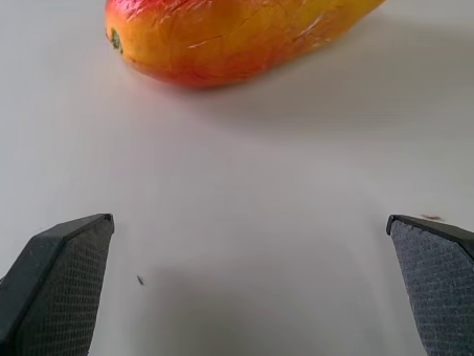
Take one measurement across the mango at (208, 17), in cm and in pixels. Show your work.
Physical size ≈ 9.9 cm
Edge pixels: (105, 17), (363, 17)
Size in pixels = 363 - 105 = 258 px
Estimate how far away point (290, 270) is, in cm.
11.1
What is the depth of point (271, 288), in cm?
10.8
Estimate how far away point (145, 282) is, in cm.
10.8
